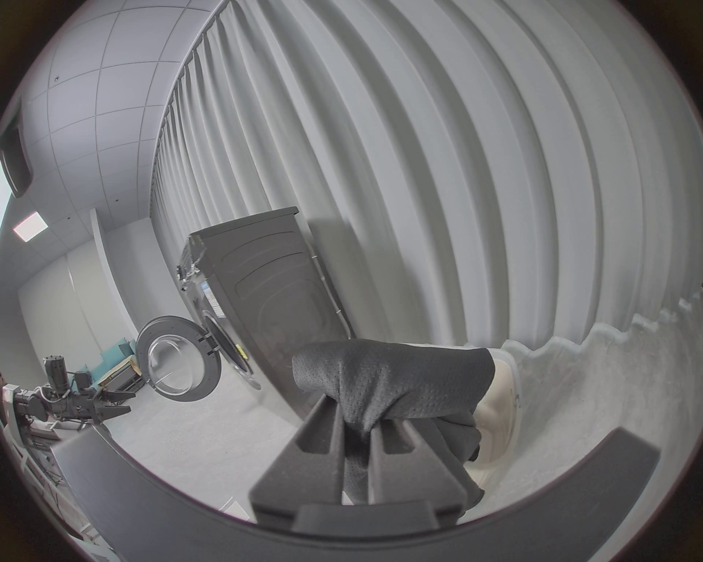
The surface at column 341, row 300 or the surface at column 364, row 252, farther from camera?
Answer: The surface at column 341, row 300.
Out of the surface at column 299, row 181 and the surface at column 437, row 194, which one is the farther away?
Answer: The surface at column 299, row 181.
Not the pixel distance, the real one: how far is the surface at column 437, row 194 from the surface at column 299, row 181?
Answer: 22.4 inches.
From this vantage point, how far off is the surface at column 523, row 338?
Answer: 23.4 inches.
How far away from the viewer does the surface at column 489, row 203 sit?
Answer: 19.7 inches.
What's the depth to the surface at column 264, row 374?
Answer: 19.5 inches.
